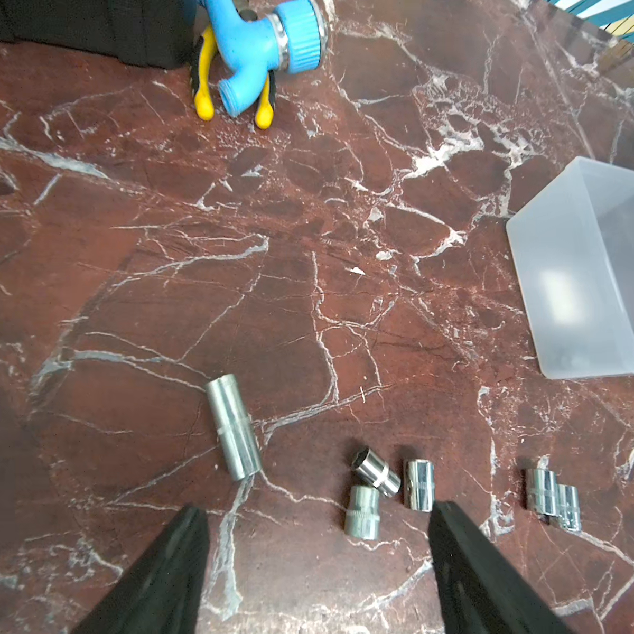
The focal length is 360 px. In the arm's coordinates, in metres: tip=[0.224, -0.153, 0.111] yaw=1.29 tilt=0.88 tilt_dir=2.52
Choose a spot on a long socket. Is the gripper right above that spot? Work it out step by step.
Long socket: pixel (232, 433)
Spot straight below the gripper: (244, 486)
Offset right in the image ≈ -0.010 m
Offset up in the image ≈ 0.023 m
Image right, in the arm's axes = (cos(yaw), sin(yaw)) = (cos(1.29), sin(1.29)) = (0.277, 0.961)
Image up, in the arm's axes = (-sin(yaw), cos(yaw)) = (-0.961, 0.277)
Move = offset right × image right + offset up × image up = -0.010 × (0.277, 0.961) + 0.023 × (-0.961, 0.277) = (-0.025, -0.003) m
New position = tip + move = (0.224, -0.153) + (-0.025, -0.003) = (0.199, -0.156) m
Length of the move = √((-0.025)² + (-0.003)²) = 0.025 m
Lined up (within 0.02 m)? 0.025 ≥ 0.02, so no
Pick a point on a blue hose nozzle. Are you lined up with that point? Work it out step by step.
Blue hose nozzle: pixel (262, 45)
Spot straight below the gripper: (244, 486)
Offset right in the image ≈ -0.012 m, ignoring height (the point only appears right of the landing spot because of the viewpoint)
Offset up in the image ≈ 0.245 m
Image right, in the arm's axes = (cos(yaw), sin(yaw)) = (cos(1.29), sin(1.29)) = (0.277, 0.961)
Image up, in the arm's axes = (-sin(yaw), cos(yaw)) = (-0.961, 0.277)
Move = offset right × image right + offset up × image up = -0.012 × (0.277, 0.961) + 0.245 × (-0.961, 0.277) = (-0.239, 0.056) m
New position = tip + move = (0.224, -0.153) + (-0.239, 0.056) = (-0.015, -0.097) m
Length of the move = √((-0.239)² + 0.056²) = 0.245 m
Lined up (within 0.02 m)? 0.245 ≥ 0.02, so no
